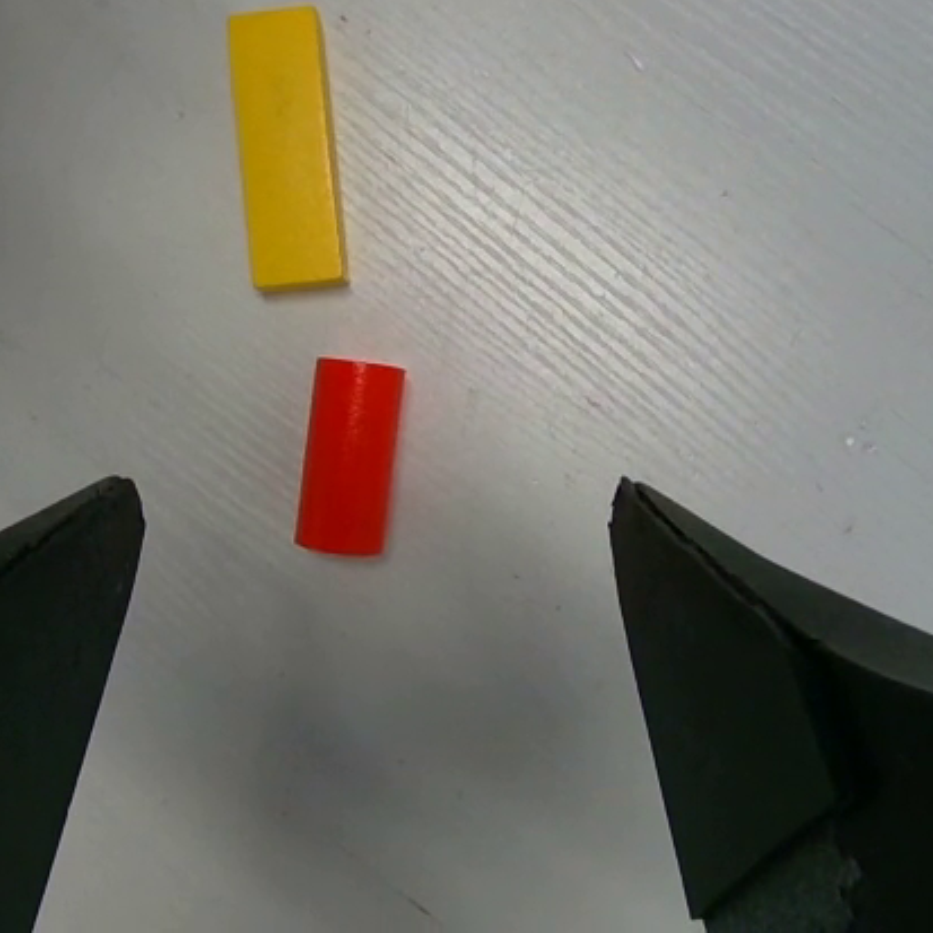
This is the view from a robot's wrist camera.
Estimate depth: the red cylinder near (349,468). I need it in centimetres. about 23.1 cm
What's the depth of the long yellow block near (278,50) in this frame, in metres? about 0.239 m
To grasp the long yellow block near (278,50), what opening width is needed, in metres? about 0.026 m
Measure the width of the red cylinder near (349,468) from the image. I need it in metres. about 0.023 m
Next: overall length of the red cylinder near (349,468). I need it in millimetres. about 51 mm
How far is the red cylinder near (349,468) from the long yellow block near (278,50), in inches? about 4.5 in
